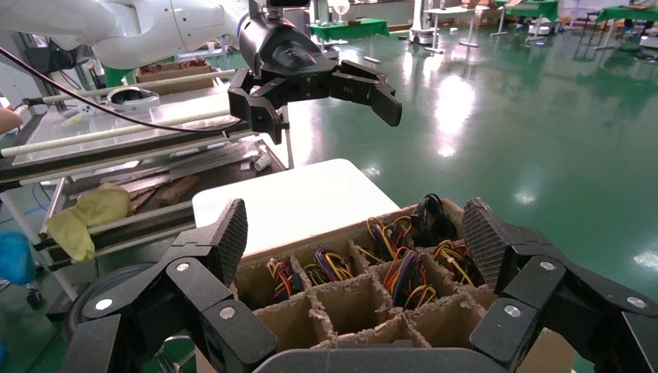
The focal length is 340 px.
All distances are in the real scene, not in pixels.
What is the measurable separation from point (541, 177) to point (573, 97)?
1973 millimetres

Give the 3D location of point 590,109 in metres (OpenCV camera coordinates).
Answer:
(2.625, -0.821, 3.409)

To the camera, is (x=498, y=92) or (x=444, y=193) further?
(x=498, y=92)

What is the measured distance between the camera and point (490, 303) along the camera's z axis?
1.490ft

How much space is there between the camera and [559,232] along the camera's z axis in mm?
1915

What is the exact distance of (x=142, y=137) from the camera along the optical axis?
1234 mm

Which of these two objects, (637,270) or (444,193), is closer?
(637,270)

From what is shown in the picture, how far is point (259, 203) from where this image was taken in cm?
102.4

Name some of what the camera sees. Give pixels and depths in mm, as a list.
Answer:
- cardboard box (341, 291): 475 mm

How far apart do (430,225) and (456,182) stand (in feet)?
6.532

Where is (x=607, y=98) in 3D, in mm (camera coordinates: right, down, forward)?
(2982, -992, 3631)

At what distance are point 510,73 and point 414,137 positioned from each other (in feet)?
8.217

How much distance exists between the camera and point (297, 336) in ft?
1.503

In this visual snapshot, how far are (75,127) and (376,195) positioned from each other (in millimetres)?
1245

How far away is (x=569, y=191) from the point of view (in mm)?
2247

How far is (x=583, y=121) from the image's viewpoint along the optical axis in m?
3.157

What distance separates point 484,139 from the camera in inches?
115.85

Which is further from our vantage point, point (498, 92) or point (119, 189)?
point (498, 92)
